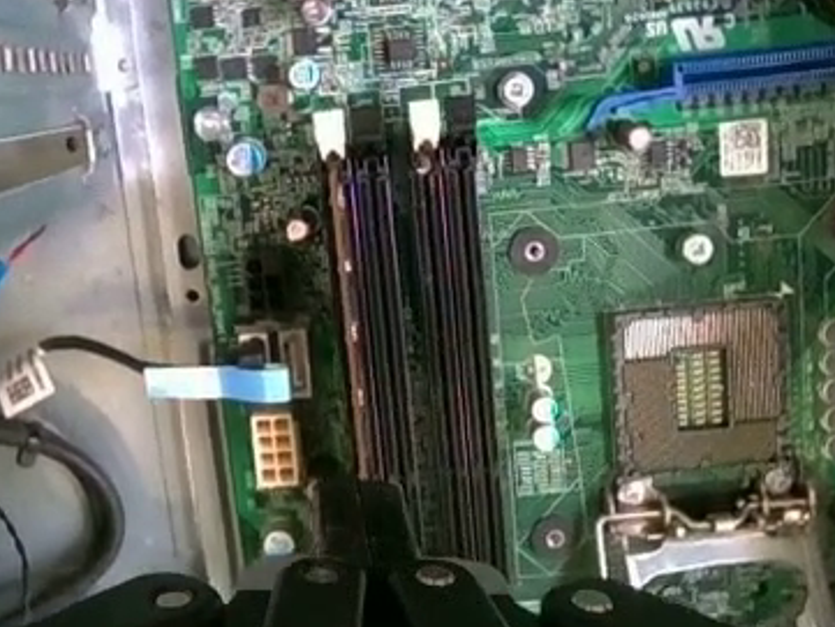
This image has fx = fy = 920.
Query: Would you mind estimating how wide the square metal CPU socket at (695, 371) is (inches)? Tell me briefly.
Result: I'd estimate 1.6 inches.
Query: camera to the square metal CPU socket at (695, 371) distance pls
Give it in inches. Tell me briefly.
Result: 8.9 inches from the camera.
